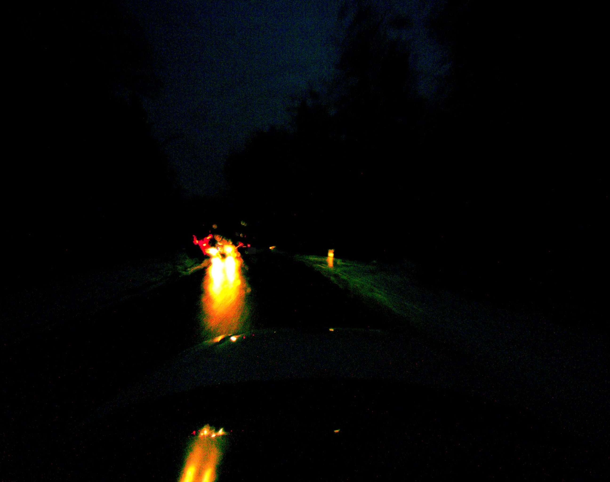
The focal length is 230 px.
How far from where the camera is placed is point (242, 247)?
28.6m

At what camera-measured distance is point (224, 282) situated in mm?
9143

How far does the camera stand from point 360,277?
30.8 ft

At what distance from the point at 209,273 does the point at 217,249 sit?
14.6 m

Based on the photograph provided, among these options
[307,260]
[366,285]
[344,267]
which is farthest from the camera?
[307,260]

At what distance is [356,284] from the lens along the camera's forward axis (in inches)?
304

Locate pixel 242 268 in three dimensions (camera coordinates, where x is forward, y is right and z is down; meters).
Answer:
(13.65, -4.02, 1.73)

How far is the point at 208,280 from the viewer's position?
1002 centimetres

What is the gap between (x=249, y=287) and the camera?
7.83 meters

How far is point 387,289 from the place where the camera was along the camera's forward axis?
25.9 ft

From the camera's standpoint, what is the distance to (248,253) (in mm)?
28824

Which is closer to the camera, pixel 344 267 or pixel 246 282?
pixel 246 282

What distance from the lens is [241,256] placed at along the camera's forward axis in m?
28.5

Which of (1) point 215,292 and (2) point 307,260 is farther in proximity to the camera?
(2) point 307,260

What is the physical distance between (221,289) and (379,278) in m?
6.83

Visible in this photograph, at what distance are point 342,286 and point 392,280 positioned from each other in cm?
432

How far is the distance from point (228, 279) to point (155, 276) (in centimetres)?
441

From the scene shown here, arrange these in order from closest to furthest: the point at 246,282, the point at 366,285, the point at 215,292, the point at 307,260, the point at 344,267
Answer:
the point at 215,292 → the point at 366,285 → the point at 246,282 → the point at 344,267 → the point at 307,260

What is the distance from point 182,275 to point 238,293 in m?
5.49

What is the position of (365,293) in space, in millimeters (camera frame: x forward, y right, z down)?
(6452, 1594, 1512)

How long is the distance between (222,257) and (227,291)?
2004 cm

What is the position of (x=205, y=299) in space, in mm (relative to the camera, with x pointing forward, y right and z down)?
(6593, -3003, 1710)

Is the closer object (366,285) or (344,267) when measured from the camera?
(366,285)
